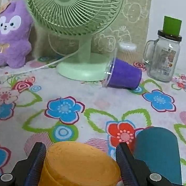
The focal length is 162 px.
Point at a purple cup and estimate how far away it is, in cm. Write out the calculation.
Position in the image: (123, 76)
Edge pixels: (120, 88), (130, 64)
Size in the image = sqrt((130 - 120)^2 + (88 - 64)^2) = 26 px
Real size ≈ 6.1 cm
Depth = focal length * real size / size in the image = 162 * 6.1 / 26 = 38.0 cm
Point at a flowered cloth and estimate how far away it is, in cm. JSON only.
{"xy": [72, 93], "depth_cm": 35.9}
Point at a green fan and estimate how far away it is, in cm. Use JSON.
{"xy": [75, 4], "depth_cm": 26.4}
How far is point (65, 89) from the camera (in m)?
0.373
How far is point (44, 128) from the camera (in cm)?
26.8
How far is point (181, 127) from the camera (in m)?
0.275
